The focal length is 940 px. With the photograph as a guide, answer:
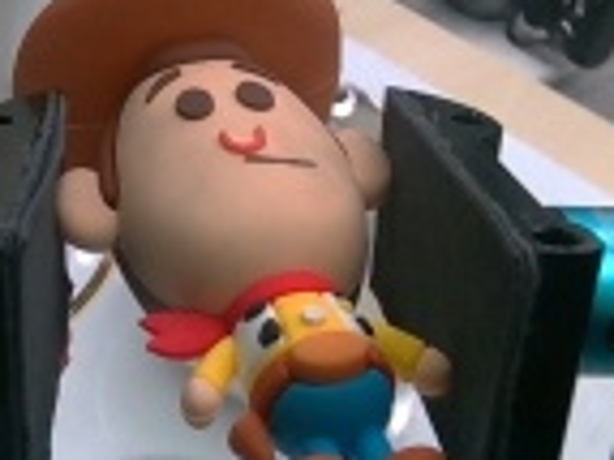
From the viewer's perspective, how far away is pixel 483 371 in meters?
0.091

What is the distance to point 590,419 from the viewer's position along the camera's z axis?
0.454m

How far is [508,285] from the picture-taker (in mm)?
86

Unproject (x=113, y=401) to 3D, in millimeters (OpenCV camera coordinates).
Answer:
(-77, 67, 364)

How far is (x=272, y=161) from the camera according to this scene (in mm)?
100

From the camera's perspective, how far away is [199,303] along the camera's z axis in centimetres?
9.9

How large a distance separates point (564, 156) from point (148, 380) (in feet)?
1.187

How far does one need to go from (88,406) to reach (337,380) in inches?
11.37

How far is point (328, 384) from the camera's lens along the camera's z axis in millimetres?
88

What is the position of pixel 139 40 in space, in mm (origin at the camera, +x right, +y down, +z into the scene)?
(-24, -26, 128)

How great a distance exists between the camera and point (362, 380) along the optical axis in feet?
0.288

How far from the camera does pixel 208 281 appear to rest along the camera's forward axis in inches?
3.84

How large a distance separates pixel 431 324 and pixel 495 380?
0.60 inches

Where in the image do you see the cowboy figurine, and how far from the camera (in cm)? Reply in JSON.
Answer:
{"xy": [242, 230], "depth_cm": 9.6}
